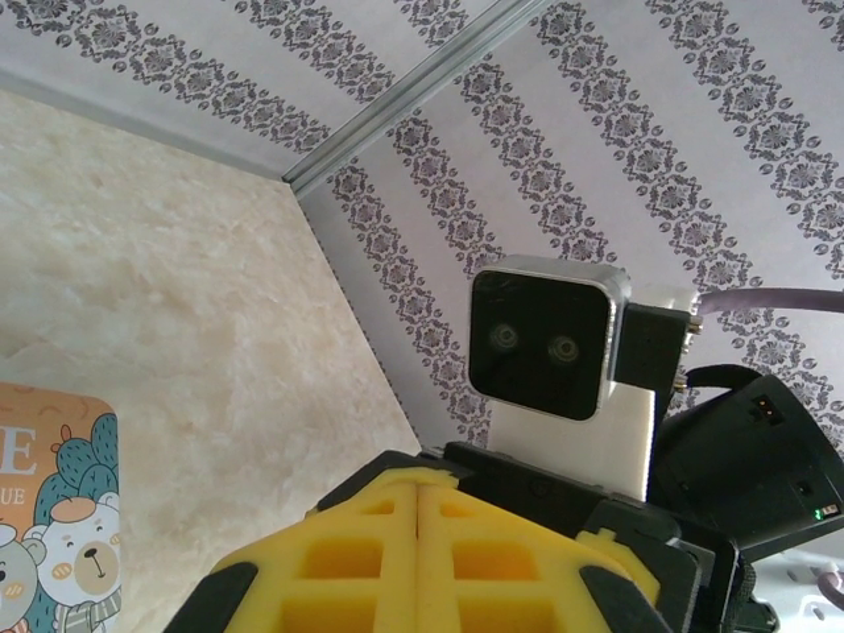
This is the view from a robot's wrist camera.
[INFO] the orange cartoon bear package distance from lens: 0.247 meters.
